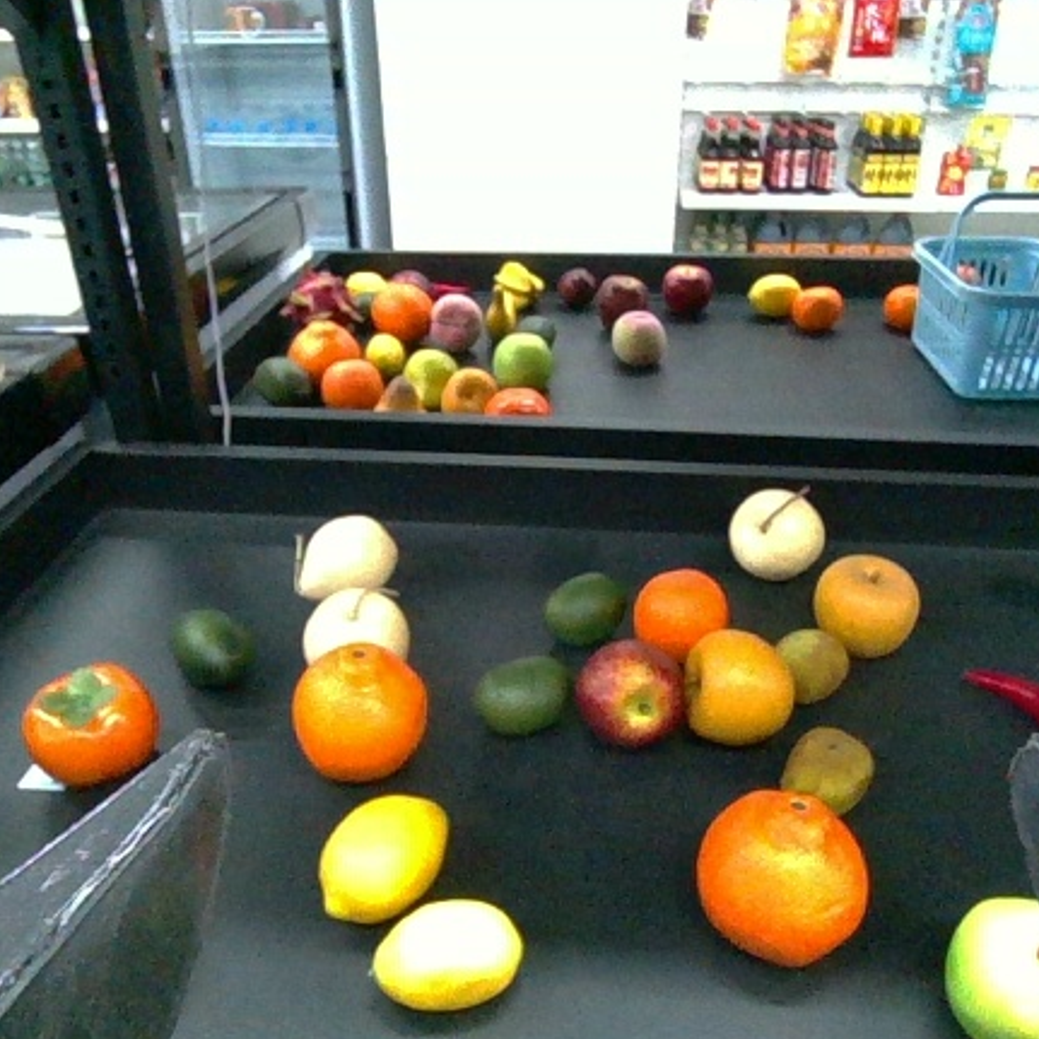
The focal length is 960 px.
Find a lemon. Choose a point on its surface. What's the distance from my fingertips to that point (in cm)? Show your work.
Where the fingertips would meet: pixel (611, 769), depth ≈ 10.0 cm
Lemon: pixel (384, 856), depth ≈ 60.1 cm
Forward = object depth - fingertip depth = 60.1 - 10.0 = 50.1 cm
Right of the fingertips ≈ -10.3 cm
Down from the fingertips ≈ 16.7 cm
Total distance = √(forward² + right² + down²) = √(50.1² + (-10.3)² + 16.7²) = 53.8 cm
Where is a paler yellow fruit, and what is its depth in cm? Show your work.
Pixel: (447, 953)
Edges: (372, 957), (521, 957)
Size in pixels = 521 - 372 = 149 px
True size ≈ 8.7 cm
Distance from the camera = focal length × true size / size in pixels = 960 × 8.7 / 149 = 56.1 cm
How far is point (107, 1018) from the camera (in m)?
0.078
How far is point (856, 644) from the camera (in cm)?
82.8
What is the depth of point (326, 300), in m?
1.554
